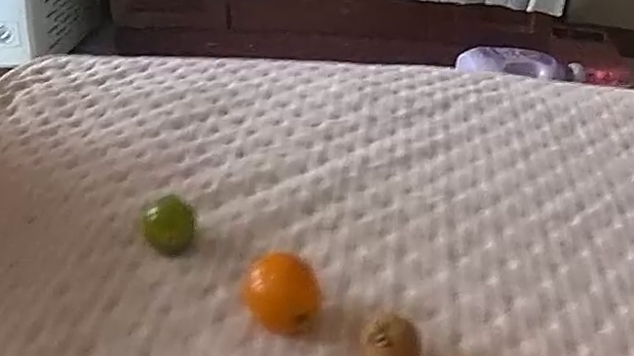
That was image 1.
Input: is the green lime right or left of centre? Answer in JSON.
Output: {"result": "left"}
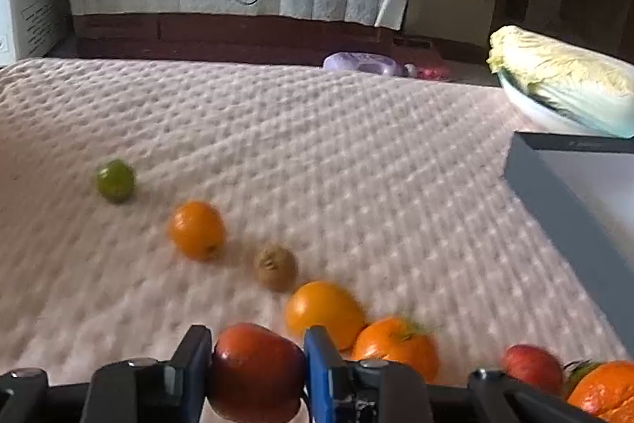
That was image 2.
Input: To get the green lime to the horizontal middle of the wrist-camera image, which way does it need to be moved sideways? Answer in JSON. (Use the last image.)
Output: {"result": "right"}
